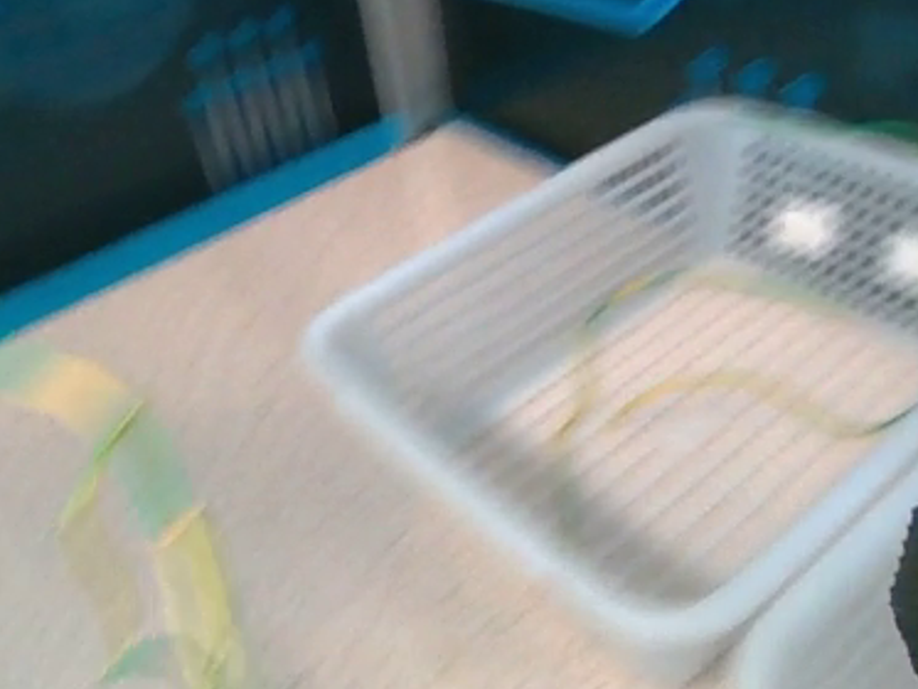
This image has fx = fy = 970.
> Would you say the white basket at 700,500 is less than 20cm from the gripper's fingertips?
No.
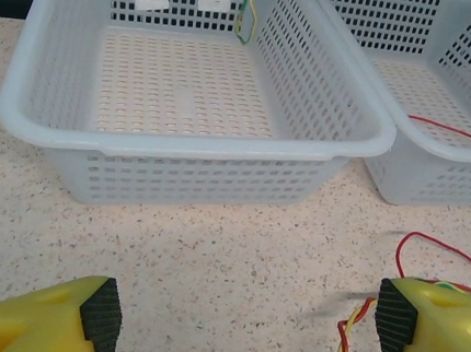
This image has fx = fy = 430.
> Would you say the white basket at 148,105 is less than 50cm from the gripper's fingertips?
Yes.
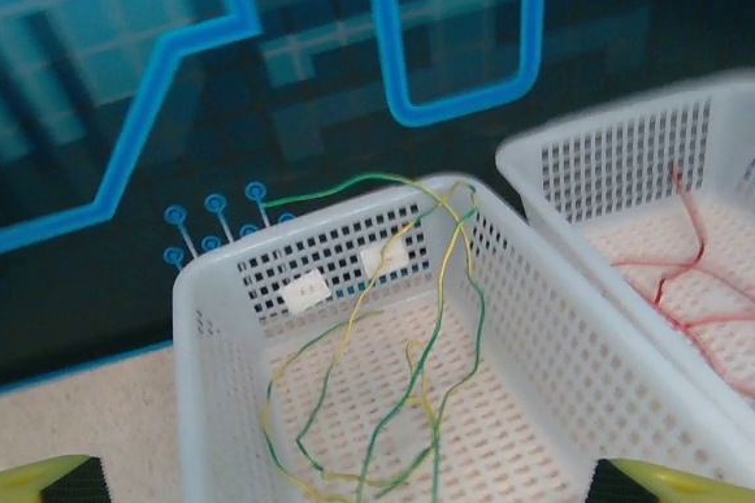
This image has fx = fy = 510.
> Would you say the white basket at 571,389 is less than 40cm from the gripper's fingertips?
Yes.
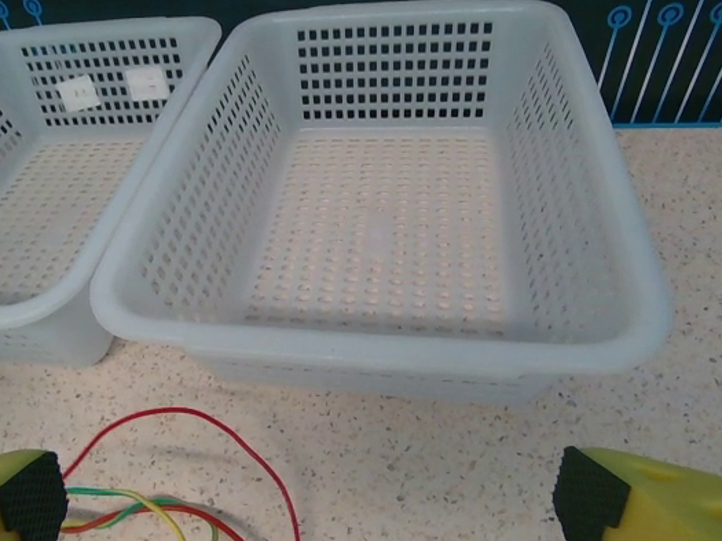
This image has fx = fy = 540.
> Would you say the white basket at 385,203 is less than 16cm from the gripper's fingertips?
No.
